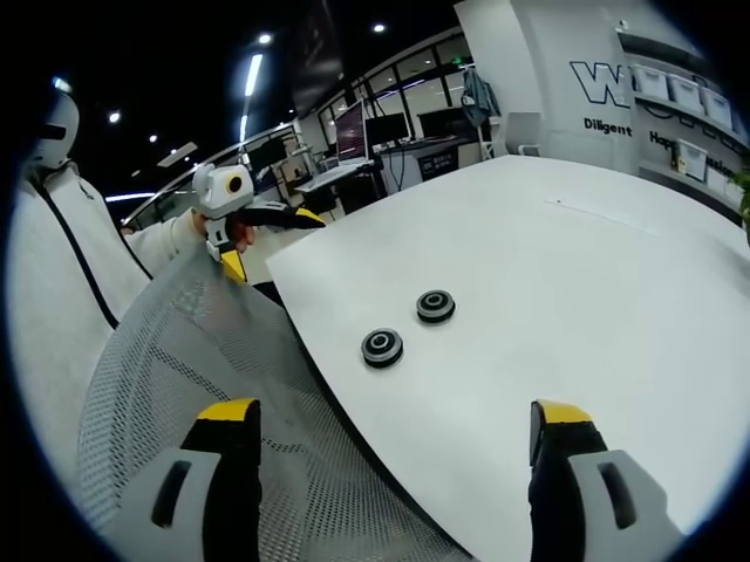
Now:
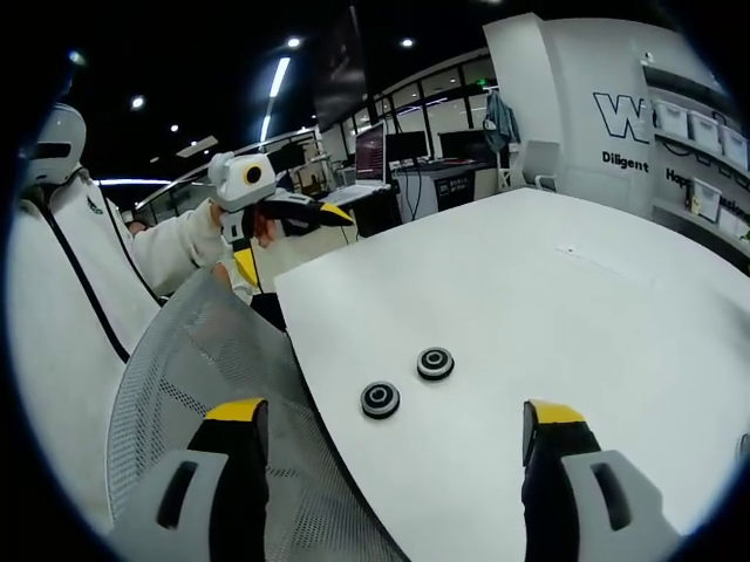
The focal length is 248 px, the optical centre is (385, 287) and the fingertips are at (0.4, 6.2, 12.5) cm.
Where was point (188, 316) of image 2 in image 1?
[177, 289]
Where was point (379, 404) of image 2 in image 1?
[380, 350]
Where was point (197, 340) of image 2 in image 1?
[188, 311]
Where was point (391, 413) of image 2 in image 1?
[394, 360]
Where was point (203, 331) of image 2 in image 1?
[194, 304]
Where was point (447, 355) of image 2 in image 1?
[447, 296]
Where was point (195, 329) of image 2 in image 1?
[185, 301]
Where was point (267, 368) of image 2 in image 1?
[265, 347]
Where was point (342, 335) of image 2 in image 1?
[339, 296]
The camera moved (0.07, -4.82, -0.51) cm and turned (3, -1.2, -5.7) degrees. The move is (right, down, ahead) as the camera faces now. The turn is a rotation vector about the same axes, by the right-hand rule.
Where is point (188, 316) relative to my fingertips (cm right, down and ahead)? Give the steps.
Match in image 1: (177, 289)
Lens distortion: too large to triangulate
Depth by eye: about 22.7 cm
Right of the camera: about -23.8 cm
Down from the camera: about 3.5 cm
From the fingertips = (right, down, depth) - fingertips = (-23.8, 3.5, 22.7) - (0.4, 6.2, 12.5) = (-24.2, -2.7, 10.2) cm
Between the fingers? no
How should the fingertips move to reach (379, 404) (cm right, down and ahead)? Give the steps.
Match in image 1: (380, 350)
Lens distortion: too large to triangulate
Depth by eye: about 24.2 cm
Right of the camera: about -0.7 cm
Down from the camera: about 12.4 cm
From the fingertips = (right, down, depth) - fingertips = (-0.7, 12.4, 24.2) - (0.4, 6.2, 12.5) = (-1.1, 6.2, 11.7) cm
Between the fingers? no
